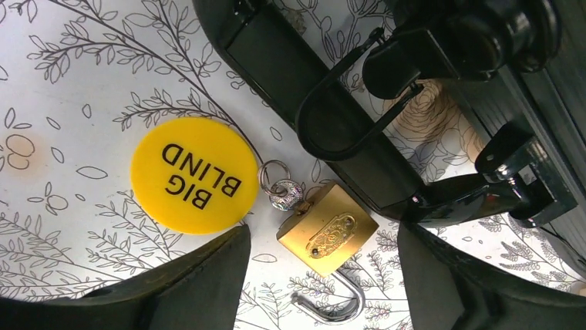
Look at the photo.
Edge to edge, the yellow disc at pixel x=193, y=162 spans 0.05 metres.
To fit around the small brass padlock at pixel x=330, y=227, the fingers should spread 0.04 metres.
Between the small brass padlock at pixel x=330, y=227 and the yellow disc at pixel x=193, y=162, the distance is 0.06 metres.
